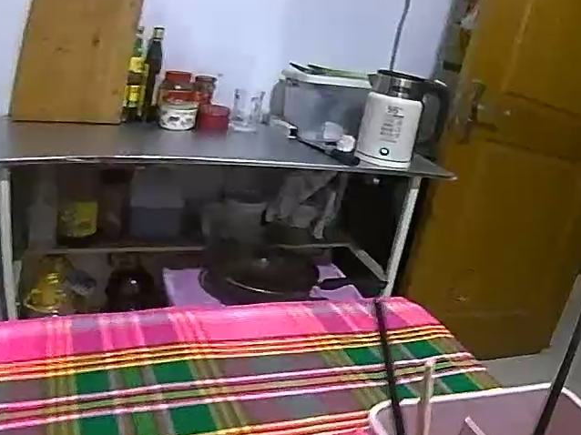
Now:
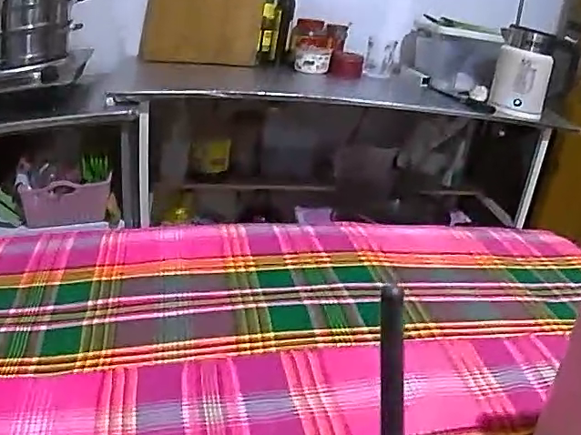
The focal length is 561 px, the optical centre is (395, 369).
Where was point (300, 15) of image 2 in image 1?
[167, 67]
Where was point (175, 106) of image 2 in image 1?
[38, 170]
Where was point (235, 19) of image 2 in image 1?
[102, 74]
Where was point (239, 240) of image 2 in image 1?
[62, 338]
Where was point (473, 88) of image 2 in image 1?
[341, 138]
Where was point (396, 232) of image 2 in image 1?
[227, 316]
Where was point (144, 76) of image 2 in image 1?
[12, 138]
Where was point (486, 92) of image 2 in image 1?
[353, 142]
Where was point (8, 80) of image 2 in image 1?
out of view
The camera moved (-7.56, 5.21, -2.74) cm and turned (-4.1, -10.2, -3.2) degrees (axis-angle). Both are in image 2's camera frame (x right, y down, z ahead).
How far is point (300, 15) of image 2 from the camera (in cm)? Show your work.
In image 1: (167, 67)
Lens distortion: too large to triangulate
Depth by eye ≈ 134.9 cm
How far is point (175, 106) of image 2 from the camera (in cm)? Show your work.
In image 1: (38, 170)
Lens distortion: too large to triangulate
Depth by eye ≈ 126.4 cm
